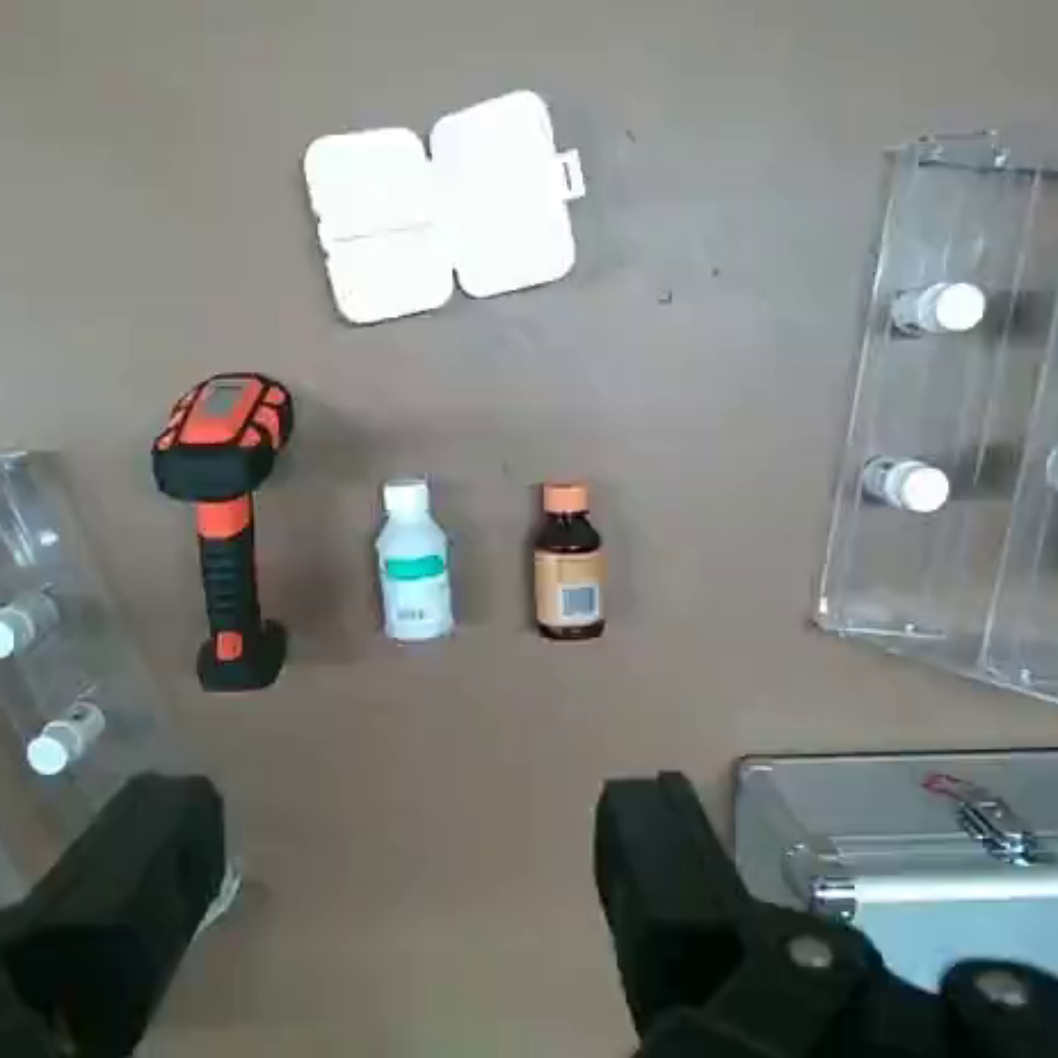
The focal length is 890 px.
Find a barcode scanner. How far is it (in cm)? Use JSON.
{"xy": [227, 522], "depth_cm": 51.8}
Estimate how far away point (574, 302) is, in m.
0.566
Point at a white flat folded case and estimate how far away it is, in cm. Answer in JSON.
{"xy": [437, 202], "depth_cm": 54.1}
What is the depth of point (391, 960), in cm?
66.4
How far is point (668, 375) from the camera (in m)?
0.574
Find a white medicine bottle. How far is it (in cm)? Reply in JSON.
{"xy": [410, 563], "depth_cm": 55.9}
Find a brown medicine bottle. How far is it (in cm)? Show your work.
Position in the image: (567, 563)
Edges: (570, 483), (570, 638)
Size in pixels = 638 - 483 = 155 px
Actual size ≈ 10.0 cm
Depth = focal length · actual size / size in pixels = 890 · 10.0 / 155 = 57.4 cm
